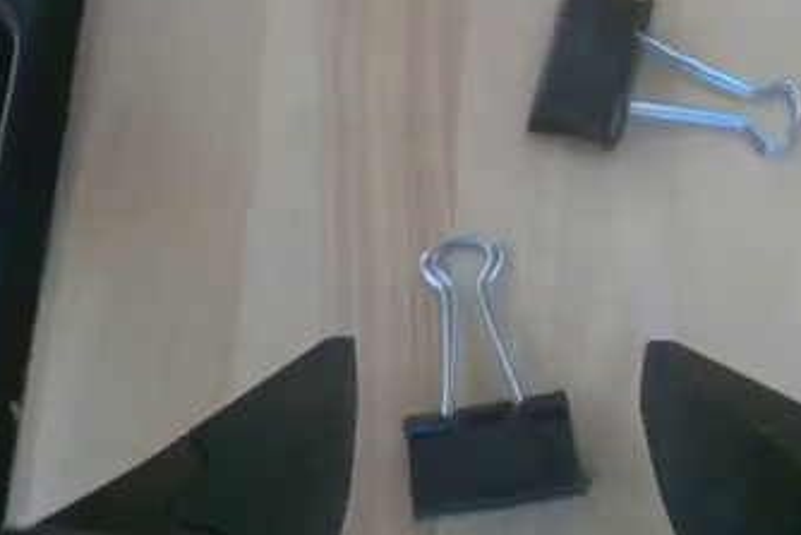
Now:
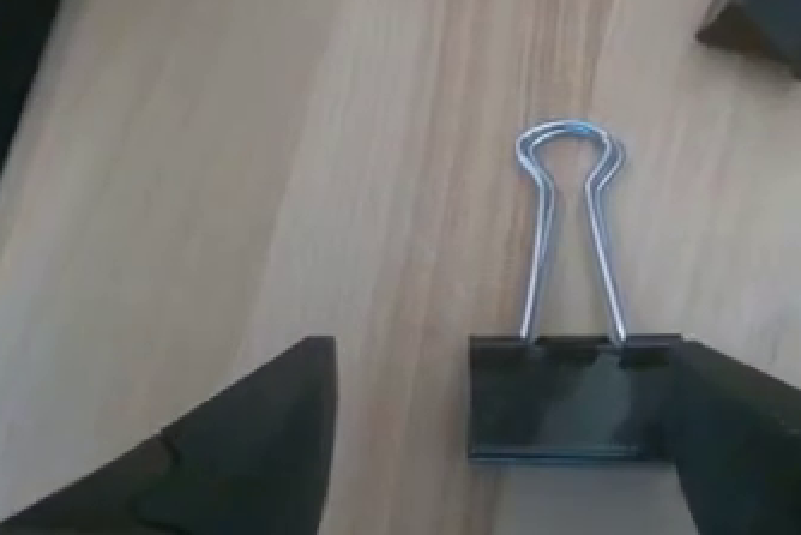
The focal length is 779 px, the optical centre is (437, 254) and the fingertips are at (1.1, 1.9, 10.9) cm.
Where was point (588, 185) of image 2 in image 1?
[479, 285]
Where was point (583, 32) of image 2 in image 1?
[443, 148]
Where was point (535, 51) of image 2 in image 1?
[411, 173]
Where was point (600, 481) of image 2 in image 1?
[515, 522]
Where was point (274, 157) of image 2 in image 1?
[229, 293]
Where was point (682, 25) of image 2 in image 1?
[515, 124]
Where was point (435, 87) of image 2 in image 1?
[342, 219]
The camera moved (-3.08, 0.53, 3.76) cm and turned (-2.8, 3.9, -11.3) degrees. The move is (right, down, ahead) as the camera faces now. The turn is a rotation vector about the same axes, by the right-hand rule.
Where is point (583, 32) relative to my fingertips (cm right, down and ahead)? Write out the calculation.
Same point in image 1: (443, 148)
Lens distortion: small
Corrected for the turn = (443, 148) rotated by (2.8, -3.9, 11.3) degrees = (415, 107)
Parallax in x = 415 − 583 = -168 px
Pixels from centre = 415 − 437 = -22 px
Depth = (focal length × move right − pixels from centre × move ahead) / parallax = (779 × (-3.08) − (-22) × 3.76) / (-168) = (-2399.32 − (-82.72)) / (-168) = -2316.6 / (-168) = 13.8 cm
Right of the camera = (x − centre x) × depth / focal length = (583 − 437) × 13.8 / 779 = 2.6 cm
Down from the camera = (y − centre y) × depth / focal length = (32 − 254) × 13.8 / 779 = -3.9 cm
Offset = (right, down, depth) − fingertips = (2.6, -3.9, 13.8) − (1.1, 1.9, 10.9) = (1.5, -5.8, 2.9) cm
Between the fingers? no
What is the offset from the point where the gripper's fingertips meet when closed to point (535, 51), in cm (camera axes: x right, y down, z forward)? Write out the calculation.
Same point in image 1: (411, 173)
Lens distortion: small
Corrected for the turn = (411, 173) rotated by (2.8, -3.9, 11.3) degrees = (378, 125)
Parallax in x = 378 − 535 = -157 px
Pixels from centre = 378 − 437 = -59 px
Depth = (focal length × move right − pixels from centre × move ahead) / parallax = (779 × (-3.08) − (-59) × 3.76) / (-157) = (-2399.32 − (-221.84)) / (-157) = -2177.48 / (-157) = 13.9 cm
Right of the camera = (x − centre x) × depth / focal length = (535 − 437) × 13.9 / 779 = 1.7 cm
Down from the camera = (y − centre y) × depth / focal length = (51 − 254) × 13.9 / 779 = -3.6 cm
Offset = (right, down, depth) − fingertips = (1.7, -3.6, 13.9) − (1.1, 1.9, 10.9) = (0.6, -5.5, 3.0) cm
Between the fingers? no
